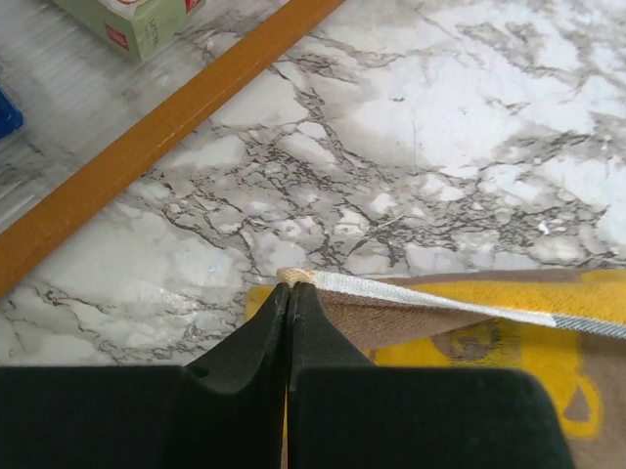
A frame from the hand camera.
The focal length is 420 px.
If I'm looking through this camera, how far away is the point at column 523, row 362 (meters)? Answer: Its depth is about 0.249 meters.
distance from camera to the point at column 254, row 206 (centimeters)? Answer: 24.0 centimeters, roughly.
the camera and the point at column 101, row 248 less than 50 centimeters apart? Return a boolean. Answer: true
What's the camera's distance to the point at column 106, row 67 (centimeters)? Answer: The depth is 24.0 centimeters.
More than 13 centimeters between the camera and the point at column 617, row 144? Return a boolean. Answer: true
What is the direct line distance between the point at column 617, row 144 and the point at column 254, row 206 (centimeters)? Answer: Around 26.7 centimeters.
